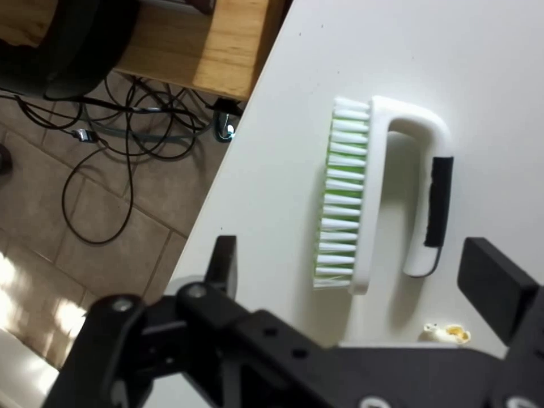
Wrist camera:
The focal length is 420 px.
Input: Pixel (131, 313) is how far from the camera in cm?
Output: Pixel (131, 313) sits 10.3 centimetres from the camera.
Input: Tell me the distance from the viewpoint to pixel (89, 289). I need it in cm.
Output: The z-distance from the camera to pixel (89, 289) is 124.2 centimetres.
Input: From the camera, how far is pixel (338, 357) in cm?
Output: The camera sees pixel (338, 357) at a depth of 8.1 centimetres.
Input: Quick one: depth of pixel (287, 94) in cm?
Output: In camera coordinates, pixel (287, 94) has a depth of 25.0 centimetres.
